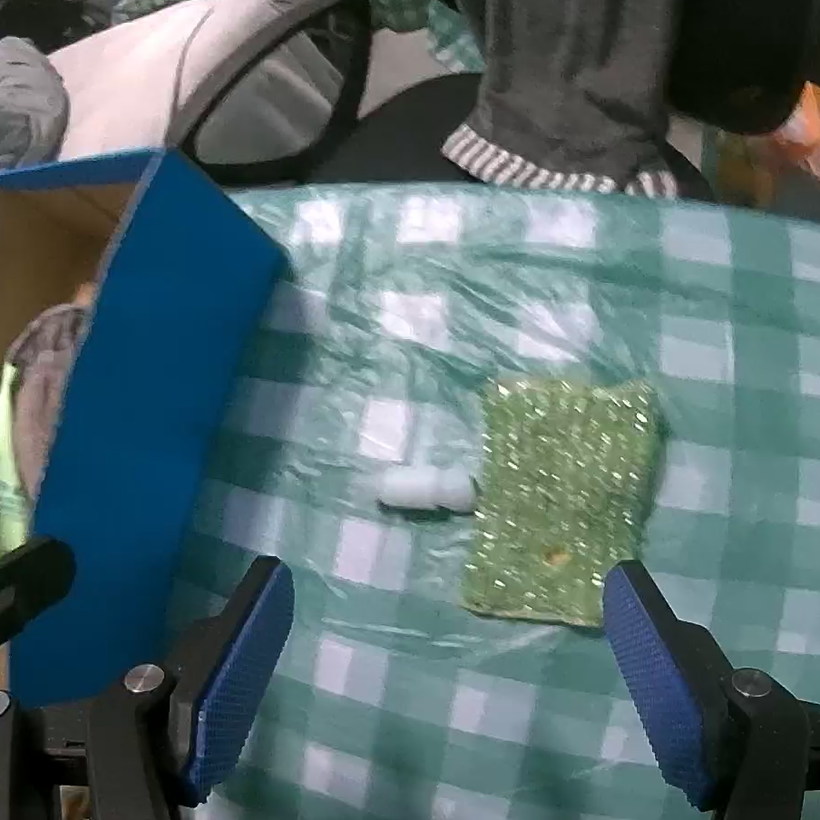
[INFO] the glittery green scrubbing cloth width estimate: 2.9 inches
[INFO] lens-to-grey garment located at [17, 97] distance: 30.1 inches
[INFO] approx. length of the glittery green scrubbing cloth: 4.1 inches
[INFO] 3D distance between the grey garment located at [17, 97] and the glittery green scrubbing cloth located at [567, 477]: 51.8 inches
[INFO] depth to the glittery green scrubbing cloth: 9.1 inches
